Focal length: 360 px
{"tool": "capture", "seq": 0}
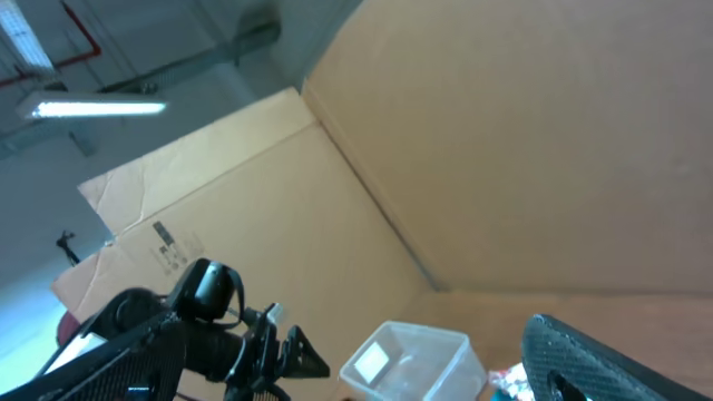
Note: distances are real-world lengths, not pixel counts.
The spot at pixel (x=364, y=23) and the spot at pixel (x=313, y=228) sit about 559 millimetres from each other.
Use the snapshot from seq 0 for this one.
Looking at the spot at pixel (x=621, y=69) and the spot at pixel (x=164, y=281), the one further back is the spot at pixel (x=164, y=281).
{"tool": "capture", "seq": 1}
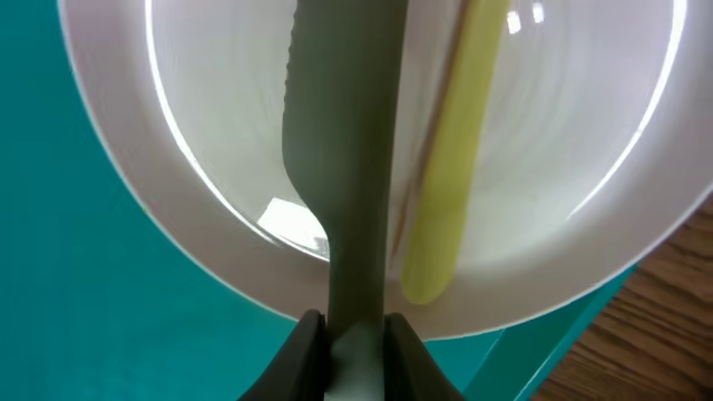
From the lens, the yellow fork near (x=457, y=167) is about 121 millimetres away.
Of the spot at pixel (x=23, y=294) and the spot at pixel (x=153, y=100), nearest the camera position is the spot at pixel (x=153, y=100).
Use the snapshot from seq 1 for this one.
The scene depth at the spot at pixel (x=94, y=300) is 177 millimetres.
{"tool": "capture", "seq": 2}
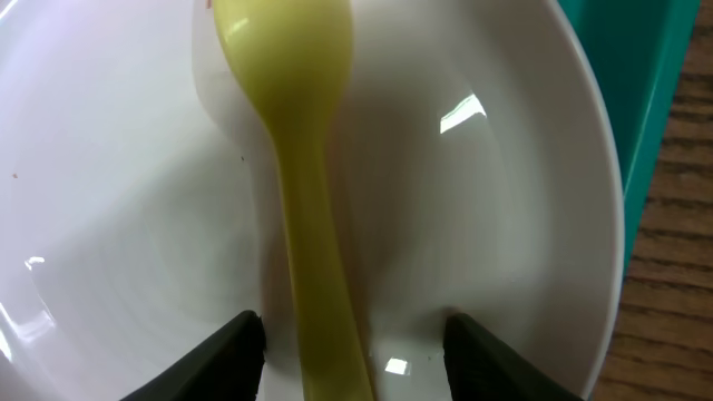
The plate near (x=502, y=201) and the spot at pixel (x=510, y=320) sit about 30 millimetres from each other.
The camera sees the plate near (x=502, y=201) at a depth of 87 millimetres.
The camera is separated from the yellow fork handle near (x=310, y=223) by 89 millimetres.
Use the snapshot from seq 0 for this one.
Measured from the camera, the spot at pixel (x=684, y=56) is 445 millimetres away.
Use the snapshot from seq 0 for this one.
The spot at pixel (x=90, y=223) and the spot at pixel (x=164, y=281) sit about 2474 millimetres from each other.
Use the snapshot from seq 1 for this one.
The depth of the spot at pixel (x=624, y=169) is 109 millimetres.
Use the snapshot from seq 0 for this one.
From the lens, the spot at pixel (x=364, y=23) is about 773 millimetres away.
